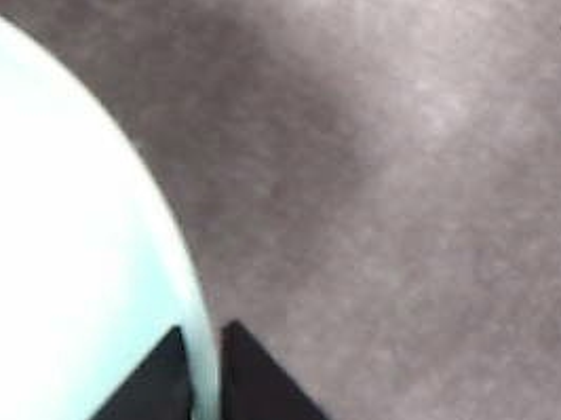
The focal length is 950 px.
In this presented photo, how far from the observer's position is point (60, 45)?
0.163 m

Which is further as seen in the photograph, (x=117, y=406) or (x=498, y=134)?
(x=498, y=134)

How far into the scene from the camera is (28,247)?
155mm

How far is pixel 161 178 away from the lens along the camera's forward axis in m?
0.161

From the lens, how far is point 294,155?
159mm

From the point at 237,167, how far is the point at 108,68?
0.029 m

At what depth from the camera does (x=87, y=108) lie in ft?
0.362

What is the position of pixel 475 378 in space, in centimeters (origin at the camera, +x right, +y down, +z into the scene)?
(3.0, 2.6, 15.5)

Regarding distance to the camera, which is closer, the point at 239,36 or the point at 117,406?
the point at 117,406

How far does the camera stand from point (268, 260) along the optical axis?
0.522ft

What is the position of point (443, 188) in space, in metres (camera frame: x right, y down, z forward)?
(0.026, -0.004, 0.156)

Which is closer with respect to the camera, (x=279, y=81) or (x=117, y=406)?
(x=117, y=406)

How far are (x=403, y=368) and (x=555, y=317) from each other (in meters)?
0.025

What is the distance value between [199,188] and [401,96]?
37mm

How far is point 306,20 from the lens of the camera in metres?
0.158

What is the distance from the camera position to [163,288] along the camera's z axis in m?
0.122

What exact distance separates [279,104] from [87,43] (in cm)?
3.6

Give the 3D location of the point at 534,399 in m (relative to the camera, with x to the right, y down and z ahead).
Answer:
(0.039, 0.029, 0.155)

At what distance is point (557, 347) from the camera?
15.4 cm

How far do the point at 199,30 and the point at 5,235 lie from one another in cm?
4.8
